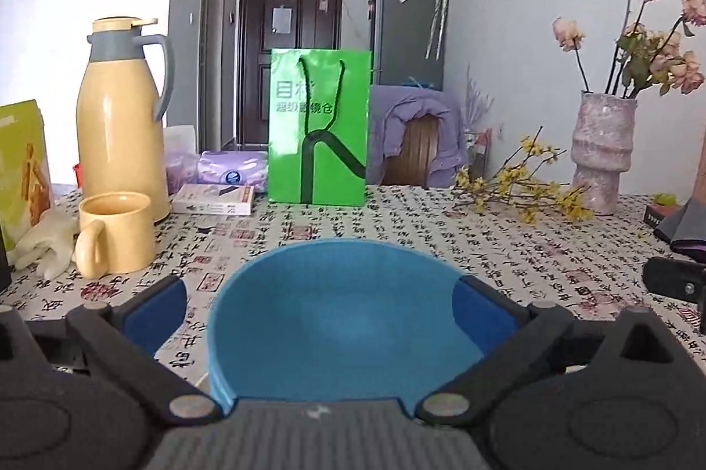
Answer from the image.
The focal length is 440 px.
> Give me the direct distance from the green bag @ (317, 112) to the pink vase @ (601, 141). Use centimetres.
55.0cm
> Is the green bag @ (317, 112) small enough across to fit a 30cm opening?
Yes
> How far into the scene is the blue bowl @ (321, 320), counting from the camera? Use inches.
9.7in
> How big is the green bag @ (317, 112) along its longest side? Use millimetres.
268mm
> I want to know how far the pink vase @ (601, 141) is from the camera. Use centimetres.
71.1cm
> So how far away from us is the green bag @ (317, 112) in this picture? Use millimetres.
737mm
